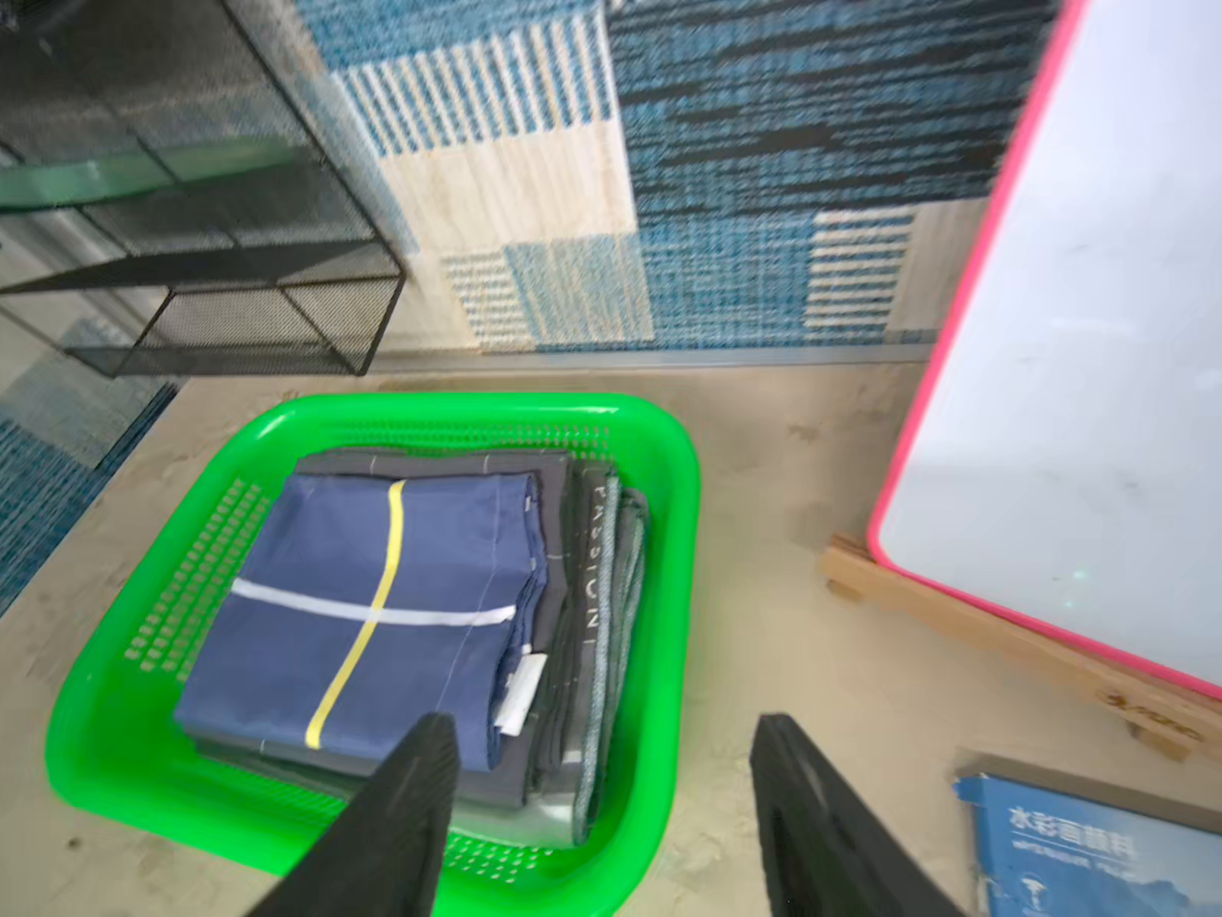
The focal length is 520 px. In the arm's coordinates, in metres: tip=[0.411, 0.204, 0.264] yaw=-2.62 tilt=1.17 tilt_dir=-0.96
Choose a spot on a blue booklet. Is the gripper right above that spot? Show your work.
Blue booklet: at (1149, 858)
Where the gripper would land: (700, 861)
Gap right in the image ~ 0.204 m
Gap up in the image ~ -0.001 m
Image right, in the arm's axes = (cos(yaw), sin(yaw)) = (cos(-2.62), sin(-2.62)) = (-0.867, -0.498)
Image up, in the arm's axes = (-sin(yaw), cos(yaw)) = (0.498, -0.867)
Move = gap right * image right + gap up * image up = 0.204 * (-0.867, -0.498) + (-0.001) * (0.498, -0.867) = (-0.177, -0.101) m
Target = tip + move = (0.411, 0.204) + (-0.177, -0.101) = (0.234, 0.103) m
Length of the move = sqrt((-0.177)**2 + (-0.101)**2) = 0.204 m
Lined up (within 0.02 m)? 0.204 >= 0.02, so no
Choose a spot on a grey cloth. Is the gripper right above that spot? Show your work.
Grey cloth: at (560, 571)
Where the gripper would land: (700, 861)
Gap right in the image ~ -0.066 m
Gap up in the image ~ 0.130 m
Image right, in the arm's axes = (cos(yaw), sin(yaw)) = (cos(-2.62), sin(-2.62)) = (-0.867, -0.498)
Image up, in the arm's axes = (-sin(yaw), cos(yaw)) = (0.498, -0.867)
Move = gap right * image right + gap up * image up = -0.066 * (-0.867, -0.498) + 0.130 * (0.498, -0.867) = (0.122, -0.080) m
Target = tip + move = (0.411, 0.204) + (0.122, -0.080) = (0.533, 0.124) m
Length of the move = sqrt(0.122**2 + (-0.080)**2) = 0.146 m
Lined up (within 0.02 m)? 0.146 >= 0.02, so no
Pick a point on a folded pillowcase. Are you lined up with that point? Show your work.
Folded pillowcase: at (355, 604)
Where the gripper would land: (700, 861)
Gap right in the image ~ -0.202 m
Gap up in the image ~ 0.121 m
Image right, in the arm's axes = (cos(yaw), sin(yaw)) = (cos(-2.62), sin(-2.62)) = (-0.867, -0.498)
Image up, in the arm's axes = (-sin(yaw), cos(yaw)) = (0.498, -0.867)
Move = gap right * image right + gap up * image up = -0.202 * (-0.867, -0.498) + 0.121 * (0.498, -0.867) = (0.235, -0.004) m
Target = tip + move = (0.411, 0.204) + (0.235, -0.004) = (0.646, 0.200) m
Length of the move = sqrt(0.235**2 + (-0.004)**2) = 0.235 m
Lined up (within 0.02 m)? 0.235 >= 0.02, so no
